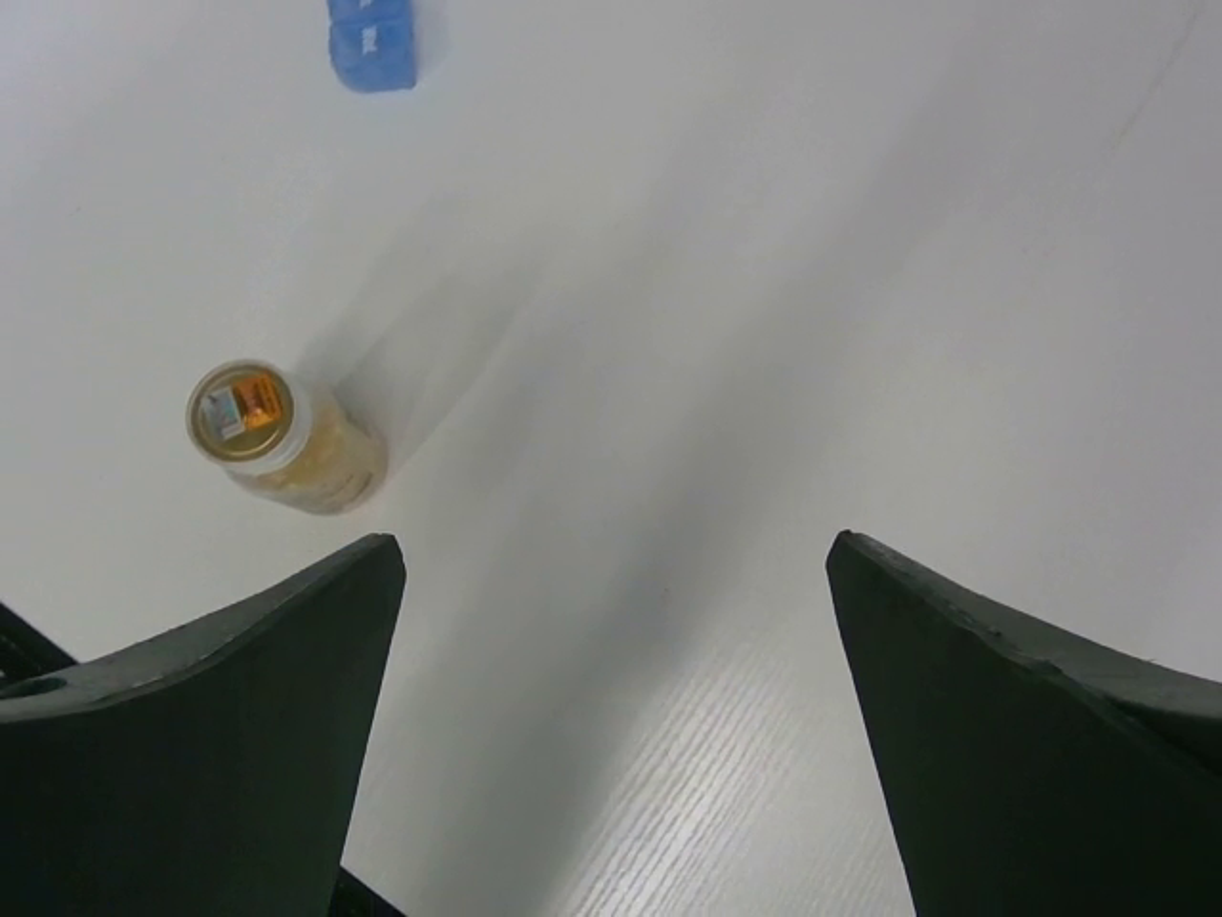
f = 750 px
Edge to edge, how wide is the bottle? Tell me briefly.
Answer: Close to 1.8 inches.
Not the length, the width: how wide is the lid at (239, 411)? Tell me briefly.
Answer: It measures about 1.5 inches.
Depth estimate for the bottle, please. Tell me briefly.
Answer: Looks like 10.2 inches.
